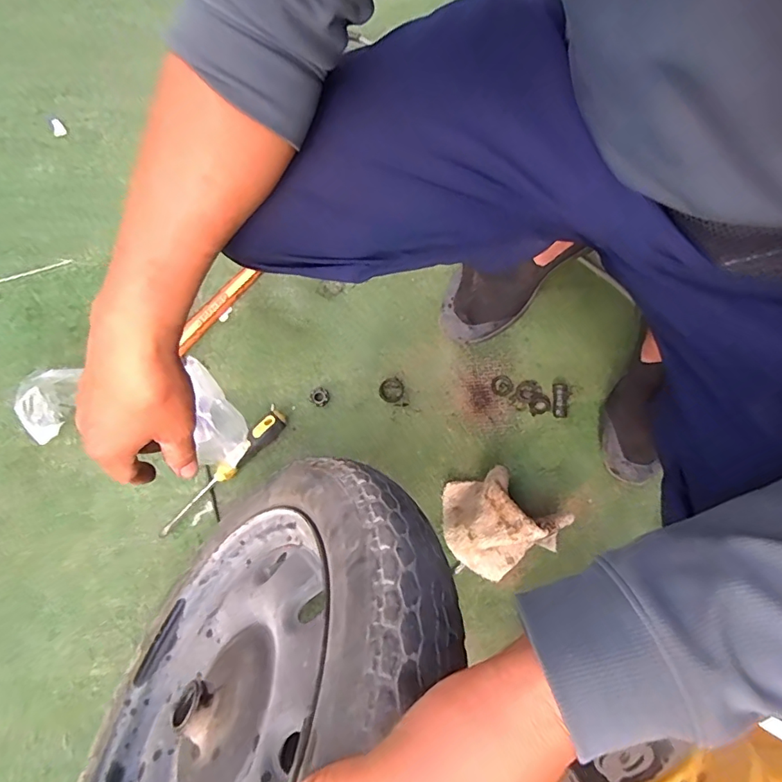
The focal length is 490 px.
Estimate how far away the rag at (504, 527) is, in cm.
58.2
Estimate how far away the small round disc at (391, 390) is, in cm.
66.5
